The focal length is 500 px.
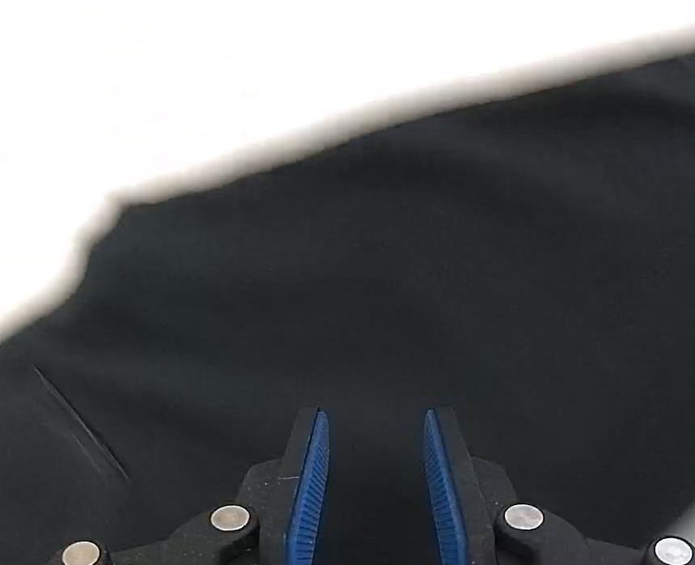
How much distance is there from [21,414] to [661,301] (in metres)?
0.231

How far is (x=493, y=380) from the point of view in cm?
14.0

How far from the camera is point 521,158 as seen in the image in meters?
0.177

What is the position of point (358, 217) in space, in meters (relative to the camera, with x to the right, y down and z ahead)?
(0.004, -0.024, 0.181)

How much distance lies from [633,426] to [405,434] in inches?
2.72

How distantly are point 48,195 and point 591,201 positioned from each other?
11.42 inches

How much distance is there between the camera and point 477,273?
158 mm

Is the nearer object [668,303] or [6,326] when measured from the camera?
[668,303]

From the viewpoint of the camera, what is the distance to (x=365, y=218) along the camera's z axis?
180mm

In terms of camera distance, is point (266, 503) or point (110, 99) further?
point (110, 99)

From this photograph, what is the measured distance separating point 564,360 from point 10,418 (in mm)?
198

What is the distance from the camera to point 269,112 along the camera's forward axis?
25.0 centimetres

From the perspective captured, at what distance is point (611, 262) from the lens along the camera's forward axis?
149mm

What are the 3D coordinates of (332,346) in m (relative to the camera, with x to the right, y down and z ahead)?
(-0.005, 0.020, 0.155)

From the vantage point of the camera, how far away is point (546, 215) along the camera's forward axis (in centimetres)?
16.2

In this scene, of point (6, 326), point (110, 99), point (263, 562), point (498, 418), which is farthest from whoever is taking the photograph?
point (110, 99)

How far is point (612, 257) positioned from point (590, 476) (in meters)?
0.071

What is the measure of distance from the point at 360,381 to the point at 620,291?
0.088 metres

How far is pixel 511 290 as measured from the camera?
0.153m

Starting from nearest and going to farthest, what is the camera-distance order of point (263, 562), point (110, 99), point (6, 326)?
point (263, 562)
point (6, 326)
point (110, 99)

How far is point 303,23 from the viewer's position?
0.290m

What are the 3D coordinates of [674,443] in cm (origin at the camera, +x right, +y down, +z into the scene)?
(9.8, 4.8, 12.2)

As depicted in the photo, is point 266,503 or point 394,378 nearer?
point 266,503
